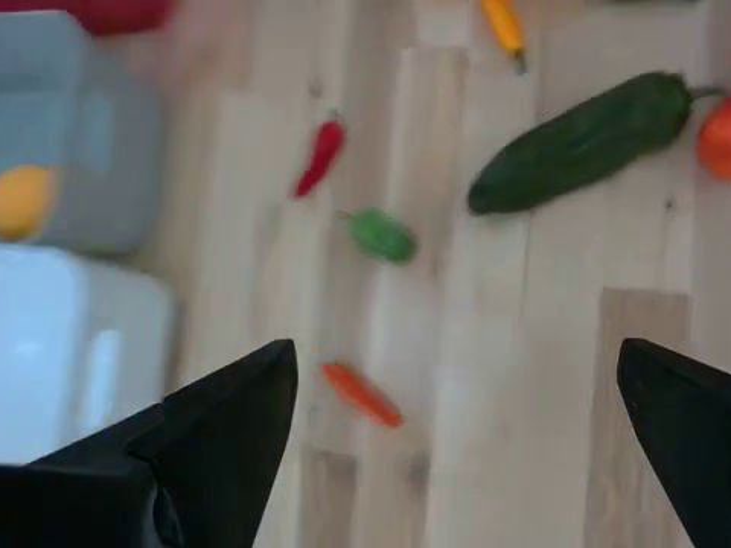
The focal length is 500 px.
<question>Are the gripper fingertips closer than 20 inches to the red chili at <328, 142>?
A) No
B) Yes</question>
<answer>B) Yes</answer>
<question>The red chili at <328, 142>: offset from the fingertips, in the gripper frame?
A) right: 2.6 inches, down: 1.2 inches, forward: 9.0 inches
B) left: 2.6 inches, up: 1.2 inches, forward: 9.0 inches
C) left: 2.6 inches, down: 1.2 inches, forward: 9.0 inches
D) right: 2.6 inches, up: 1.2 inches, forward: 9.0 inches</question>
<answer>B) left: 2.6 inches, up: 1.2 inches, forward: 9.0 inches</answer>
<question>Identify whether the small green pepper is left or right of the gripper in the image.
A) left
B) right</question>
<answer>A) left</answer>
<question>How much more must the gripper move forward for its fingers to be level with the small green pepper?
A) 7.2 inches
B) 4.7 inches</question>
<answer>A) 7.2 inches</answer>
